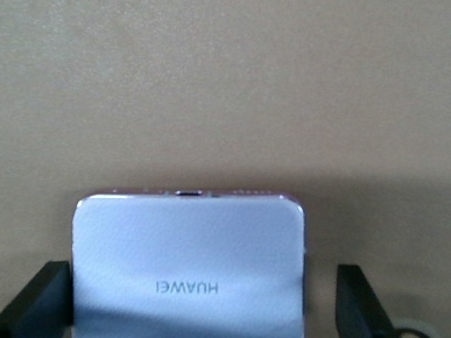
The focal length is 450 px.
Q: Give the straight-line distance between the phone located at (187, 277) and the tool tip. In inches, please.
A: about 1.2 inches
